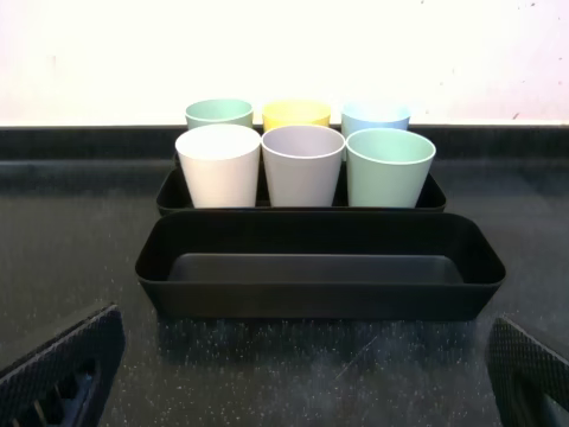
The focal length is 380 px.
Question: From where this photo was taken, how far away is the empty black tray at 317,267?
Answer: 338mm.

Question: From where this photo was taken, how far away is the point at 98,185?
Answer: 463mm.

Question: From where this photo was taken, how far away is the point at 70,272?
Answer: 336mm.

